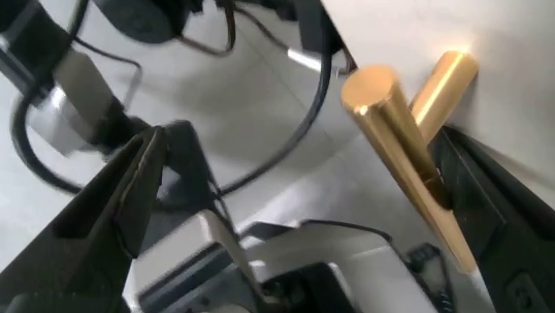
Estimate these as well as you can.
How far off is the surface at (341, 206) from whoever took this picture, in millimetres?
860 millimetres

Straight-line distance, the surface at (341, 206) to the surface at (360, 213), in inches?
2.1 inches

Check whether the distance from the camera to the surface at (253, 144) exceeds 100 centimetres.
no

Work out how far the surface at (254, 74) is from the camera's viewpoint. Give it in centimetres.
67.8 centimetres

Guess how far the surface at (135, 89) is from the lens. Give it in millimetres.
634 millimetres

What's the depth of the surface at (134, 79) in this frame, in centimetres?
61.7 centimetres

